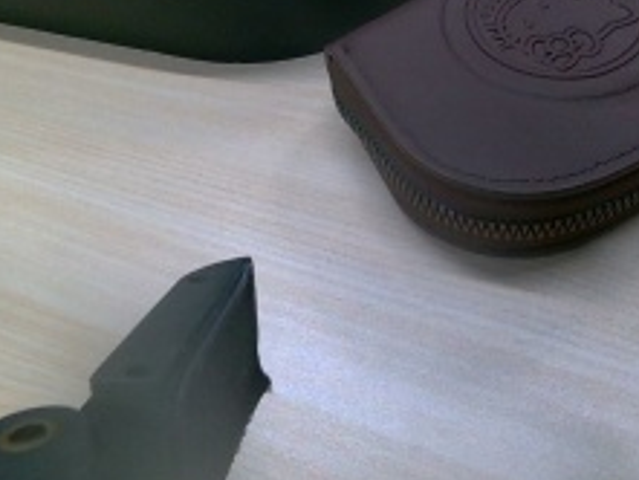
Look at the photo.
[request] If I'm looking through this camera, how far away is the spot at x=536, y=192? Measure in m.
[reply] Along the camera's viewing axis, the spot at x=536, y=192 is 0.128 m out.
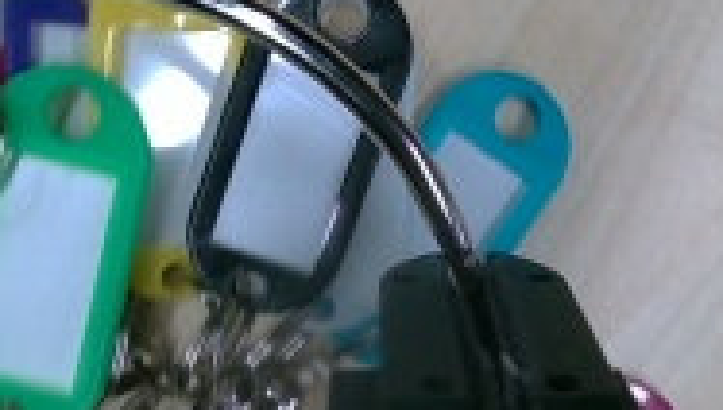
[request] If I'm looking through this camera, how far away is the spot at x=253, y=98? Measure in m.
[reply] Along the camera's viewing axis, the spot at x=253, y=98 is 0.115 m out.
